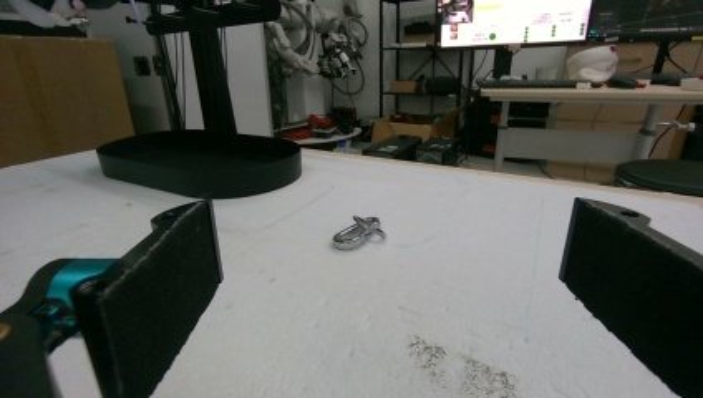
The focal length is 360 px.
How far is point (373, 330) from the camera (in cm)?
18.7
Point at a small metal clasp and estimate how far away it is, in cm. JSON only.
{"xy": [358, 232], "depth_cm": 28.0}
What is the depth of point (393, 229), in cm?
29.5
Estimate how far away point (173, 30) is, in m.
0.476
